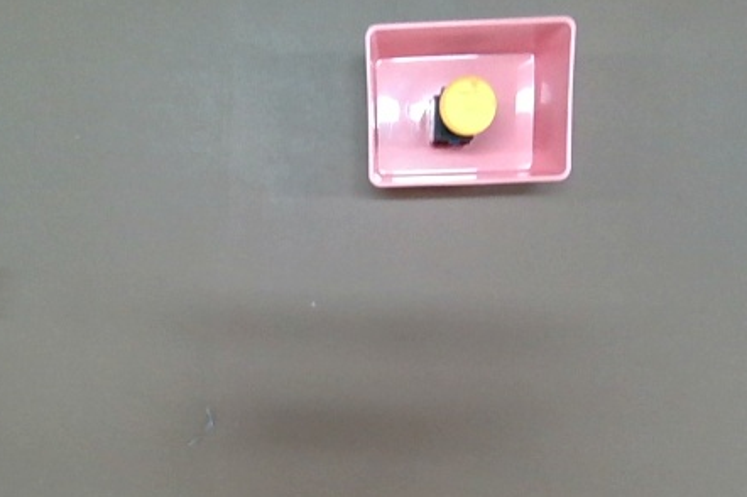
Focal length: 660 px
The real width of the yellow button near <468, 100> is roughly 3.8 centimetres.
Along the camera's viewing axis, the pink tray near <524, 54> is 51.2 centimetres out.
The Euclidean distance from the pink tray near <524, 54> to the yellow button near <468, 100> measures 10.8 centimetres.
